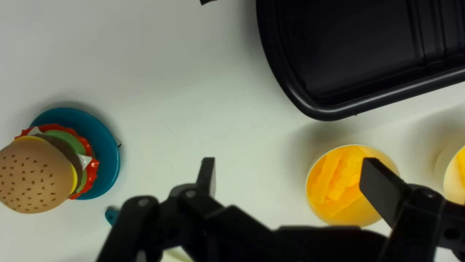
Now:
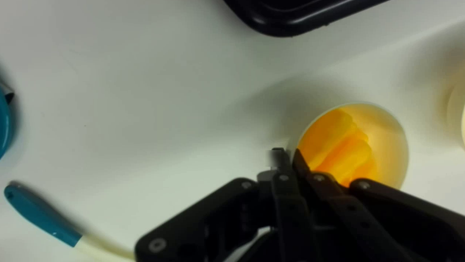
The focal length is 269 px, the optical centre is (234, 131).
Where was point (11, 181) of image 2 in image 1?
[109, 206]
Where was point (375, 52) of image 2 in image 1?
[386, 124]
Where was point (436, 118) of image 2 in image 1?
[428, 169]
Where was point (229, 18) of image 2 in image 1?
[284, 98]
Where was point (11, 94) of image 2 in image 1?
[120, 144]
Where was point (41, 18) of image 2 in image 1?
[149, 93]
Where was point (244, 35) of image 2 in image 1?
[294, 109]
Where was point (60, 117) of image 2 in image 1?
[154, 161]
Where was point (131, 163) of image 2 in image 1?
hidden
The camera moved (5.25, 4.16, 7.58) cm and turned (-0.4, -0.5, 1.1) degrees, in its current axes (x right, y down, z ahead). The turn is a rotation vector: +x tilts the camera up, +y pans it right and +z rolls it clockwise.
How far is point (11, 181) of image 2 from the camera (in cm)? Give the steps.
Same point in image 1: (109, 206)
Lens distortion: small
With the camera's turn undone = (109, 206) rotated by (0.4, 0.5, -1.1) degrees = (114, 206)
Shift in x = 114 − 11 = 103 px
Pixels from centre = 114 − 234 = -120 px
Depth = (focal length × move right − pixels from centre × move ahead) ÷ shift = (269 × 5.25 − (-120) × 7.58) ÷ 103 = (1412.25 − (-909.6)) ÷ 103 = 2321.85 ÷ 103 = 22.5 cm
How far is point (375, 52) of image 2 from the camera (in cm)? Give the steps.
Same point in image 1: (386, 124)
Lens distortion: small
With the camera's turn undone = (386, 124) rotated by (0.4, 0.5, -1.1) degrees = (389, 119)
Shift in y = 119 − 52 = 67 px
Pixels from centre = 119 − 131 = -12 px
Depth = (focal length × move down − pixels from centre × move ahead) ÷ shift = (269 × 4.16 − (-12) × 7.58) ÷ 67 = (1119.04 − (-90.96)) ÷ 67 = 1210 ÷ 67 = 18.1 cm
